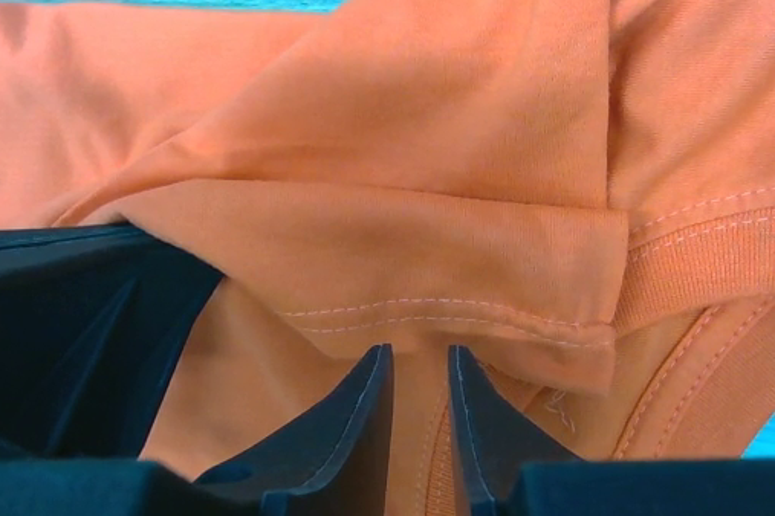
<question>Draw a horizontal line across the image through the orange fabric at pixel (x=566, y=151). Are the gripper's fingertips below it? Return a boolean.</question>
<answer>true</answer>
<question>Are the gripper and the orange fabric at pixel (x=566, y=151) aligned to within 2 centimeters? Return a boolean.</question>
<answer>false</answer>
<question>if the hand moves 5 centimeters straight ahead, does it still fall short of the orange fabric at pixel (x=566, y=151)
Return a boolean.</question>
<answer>false</answer>
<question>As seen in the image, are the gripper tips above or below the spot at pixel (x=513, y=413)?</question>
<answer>above</answer>
